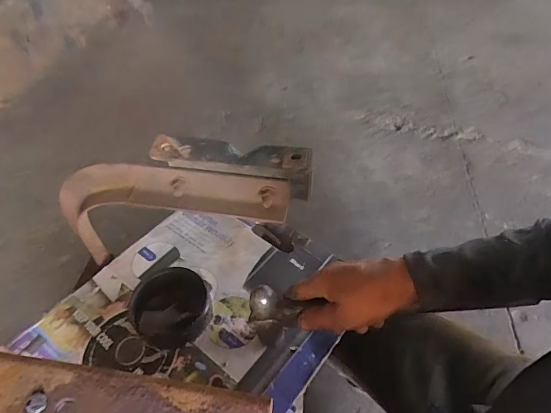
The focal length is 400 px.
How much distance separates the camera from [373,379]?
563mm

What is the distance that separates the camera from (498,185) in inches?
41.04

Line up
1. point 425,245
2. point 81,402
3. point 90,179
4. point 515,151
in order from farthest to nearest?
point 515,151 > point 425,245 > point 90,179 > point 81,402

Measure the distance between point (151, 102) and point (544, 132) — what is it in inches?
49.16

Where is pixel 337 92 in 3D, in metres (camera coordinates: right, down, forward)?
(0.190, -0.346, 1.208)

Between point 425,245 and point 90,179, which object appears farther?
point 425,245

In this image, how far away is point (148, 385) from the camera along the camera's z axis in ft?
0.835

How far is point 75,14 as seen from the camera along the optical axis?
1314 millimetres

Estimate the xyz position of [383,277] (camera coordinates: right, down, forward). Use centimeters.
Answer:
(10.8, 7.1, 39.9)

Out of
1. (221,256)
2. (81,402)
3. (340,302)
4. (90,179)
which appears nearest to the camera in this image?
(81,402)

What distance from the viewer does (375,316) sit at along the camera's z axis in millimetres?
400

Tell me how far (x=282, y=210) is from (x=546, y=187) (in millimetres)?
900

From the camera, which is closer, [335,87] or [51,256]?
[51,256]

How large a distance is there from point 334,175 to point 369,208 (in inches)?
5.24

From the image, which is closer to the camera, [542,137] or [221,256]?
[221,256]

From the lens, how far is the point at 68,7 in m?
1.286

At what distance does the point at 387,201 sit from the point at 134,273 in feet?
2.192

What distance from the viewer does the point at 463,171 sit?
1.085 metres

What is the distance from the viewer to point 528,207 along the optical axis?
0.974 m

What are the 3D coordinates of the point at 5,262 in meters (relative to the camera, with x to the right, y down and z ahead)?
(-0.638, 0.133, 0.940)

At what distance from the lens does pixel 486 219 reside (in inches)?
38.26

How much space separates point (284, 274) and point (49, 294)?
0.667 meters

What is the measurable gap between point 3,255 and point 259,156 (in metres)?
0.854
